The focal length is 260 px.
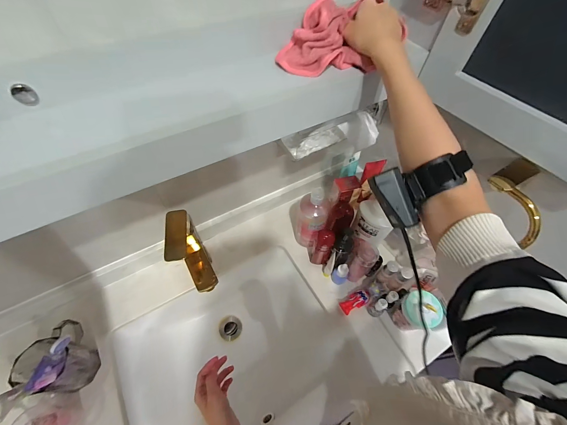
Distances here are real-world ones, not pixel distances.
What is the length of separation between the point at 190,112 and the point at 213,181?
23.9 centimetres

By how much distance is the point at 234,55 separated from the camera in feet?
1.113

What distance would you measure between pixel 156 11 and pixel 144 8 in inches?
0.48

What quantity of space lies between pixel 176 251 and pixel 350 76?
1.307 ft

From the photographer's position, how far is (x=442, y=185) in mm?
271

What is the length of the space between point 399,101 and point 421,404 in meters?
0.303

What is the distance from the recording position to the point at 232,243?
0.698 meters

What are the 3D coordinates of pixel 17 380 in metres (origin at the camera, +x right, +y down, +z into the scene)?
(-0.406, 0.256, 0.394)

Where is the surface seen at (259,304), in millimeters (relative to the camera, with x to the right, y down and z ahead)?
(-66, 251, 706)

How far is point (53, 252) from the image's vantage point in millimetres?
465

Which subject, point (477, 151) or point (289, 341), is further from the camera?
point (289, 341)

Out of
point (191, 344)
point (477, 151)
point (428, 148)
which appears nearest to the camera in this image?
point (428, 148)

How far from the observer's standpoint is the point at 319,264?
2.089 ft

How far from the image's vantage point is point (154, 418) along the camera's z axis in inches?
20.43

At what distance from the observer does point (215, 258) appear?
0.702 m

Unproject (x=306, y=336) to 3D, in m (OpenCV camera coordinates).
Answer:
(0.055, 0.304, 0.633)

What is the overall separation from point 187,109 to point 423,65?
369mm

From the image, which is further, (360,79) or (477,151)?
(477,151)

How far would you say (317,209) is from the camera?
1.843ft

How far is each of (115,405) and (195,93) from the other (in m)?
0.556

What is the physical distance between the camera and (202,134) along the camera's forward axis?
304 millimetres

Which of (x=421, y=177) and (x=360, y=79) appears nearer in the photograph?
(x=421, y=177)

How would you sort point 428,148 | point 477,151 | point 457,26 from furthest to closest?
1. point 477,151
2. point 457,26
3. point 428,148
